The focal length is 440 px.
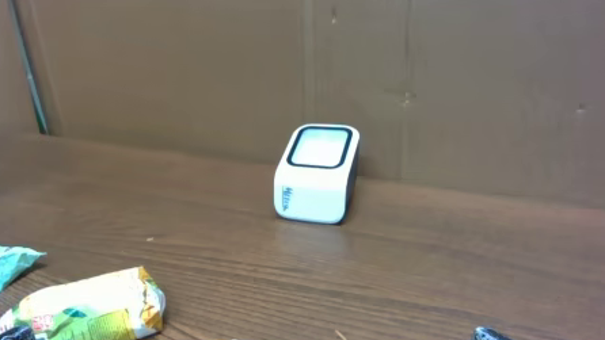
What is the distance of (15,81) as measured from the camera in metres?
0.98

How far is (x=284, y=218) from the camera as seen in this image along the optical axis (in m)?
0.56

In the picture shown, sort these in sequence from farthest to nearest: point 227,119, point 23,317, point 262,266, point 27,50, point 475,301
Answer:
point 27,50
point 227,119
point 262,266
point 475,301
point 23,317

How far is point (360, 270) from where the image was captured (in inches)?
17.68

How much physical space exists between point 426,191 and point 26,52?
92.2cm

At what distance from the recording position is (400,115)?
2.052 feet

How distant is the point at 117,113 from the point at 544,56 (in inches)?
29.14

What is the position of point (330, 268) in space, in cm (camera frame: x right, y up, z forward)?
(2.7, -10.1, 45.2)

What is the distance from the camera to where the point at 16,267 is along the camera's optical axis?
0.43 metres

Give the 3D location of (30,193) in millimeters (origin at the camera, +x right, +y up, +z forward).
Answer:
(-434, -36, 653)

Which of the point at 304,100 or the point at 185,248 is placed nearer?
the point at 185,248

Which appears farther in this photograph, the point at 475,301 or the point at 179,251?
the point at 179,251

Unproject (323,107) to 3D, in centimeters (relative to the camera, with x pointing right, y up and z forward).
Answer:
(2.9, 9.2, 67.0)

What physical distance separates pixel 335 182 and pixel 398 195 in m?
0.13

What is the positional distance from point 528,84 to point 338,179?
0.815ft

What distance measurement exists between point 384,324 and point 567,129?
1.130ft

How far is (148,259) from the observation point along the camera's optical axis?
47.2 cm

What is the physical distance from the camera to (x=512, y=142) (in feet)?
1.91

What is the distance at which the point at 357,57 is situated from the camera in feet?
2.04

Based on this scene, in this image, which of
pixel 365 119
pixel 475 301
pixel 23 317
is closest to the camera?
pixel 23 317

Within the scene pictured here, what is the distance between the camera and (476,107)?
1.912 feet

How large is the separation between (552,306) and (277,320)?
0.23 metres

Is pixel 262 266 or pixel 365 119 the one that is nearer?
pixel 262 266
